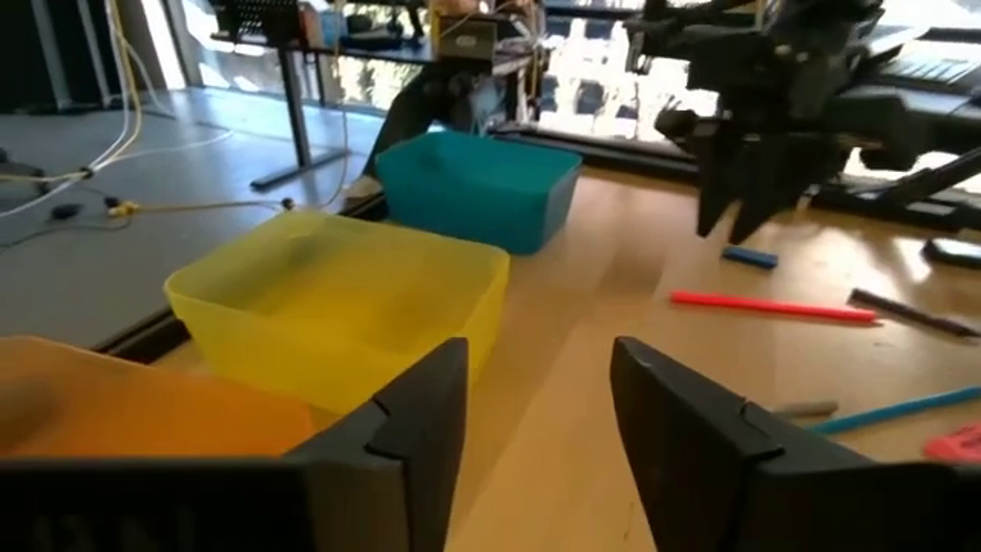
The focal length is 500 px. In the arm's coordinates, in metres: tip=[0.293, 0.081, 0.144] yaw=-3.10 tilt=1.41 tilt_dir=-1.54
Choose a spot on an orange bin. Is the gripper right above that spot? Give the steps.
Orange bin: at (108, 402)
Going straight down, the gripper lands: below the image
Offset right in the image ≈ -0.202 m
Offset up in the image ≈ 0.103 m
Image right, in the arm's axes = (cos(yaw), sin(yaw)) = (cos(-3.10), sin(-3.10)) = (-0.999, -0.042)
Image up, in the arm's axes = (-sin(yaw), cos(yaw)) = (0.042, -0.999)
Move = offset right * image right + offset up * image up = -0.202 * (-0.999, -0.042) + 0.103 * (0.042, -0.999) = (0.206, -0.094) m
Target = tip + move = (0.293, 0.081) + (0.206, -0.094) = (0.499, -0.013) m
Distance to move = sqrt(0.206^2 + (-0.094)^2) = 0.226 m
Lined up (within 0.02 m)? 0.226 >= 0.02, so no
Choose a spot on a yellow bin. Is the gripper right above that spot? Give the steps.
Yellow bin: at (345, 299)
Going straight down, the gripper lands: below the image
Offset right in the image ≈ -0.121 m
Offset up in the image ≈ 0.254 m
Image right, in the arm's axes = (cos(yaw), sin(yaw)) = (cos(-3.10), sin(-3.10)) = (-0.999, -0.042)
Image up, in the arm's axes = (-sin(yaw), cos(yaw)) = (0.042, -0.999)
Move = offset right * image right + offset up * image up = -0.121 * (-0.999, -0.042) + 0.254 * (0.042, -0.999) = (0.132, -0.249) m
Target = tip + move = (0.293, 0.081) + (0.132, -0.249) = (0.425, -0.168) m
Distance to move = sqrt(0.132^2 + (-0.249)^2) = 0.282 m
Lined up (within 0.02 m)? 0.282 >= 0.02, so no
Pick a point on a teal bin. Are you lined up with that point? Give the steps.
Teal bin: at (475, 184)
Going straight down, the gripper lands: below the image
Offset right in the image ≈ -0.023 m
Offset up in the image ≈ 0.370 m
Image right, in the arm's axes = (cos(yaw), sin(yaw)) = (cos(-3.10), sin(-3.10)) = (-0.999, -0.042)
Image up, in the arm's axes = (-sin(yaw), cos(yaw)) = (0.042, -0.999)
Move = offset right * image right + offset up * image up = -0.023 * (-0.999, -0.042) + 0.370 * (0.042, -0.999) = (0.039, -0.369) m
Target = tip + move = (0.293, 0.081) + (0.039, -0.369) = (0.332, -0.288) m
Distance to move = sqrt(0.039^2 + (-0.369)^2) = 0.371 m
Lined up (within 0.02 m)? 0.371 >= 0.02, so no
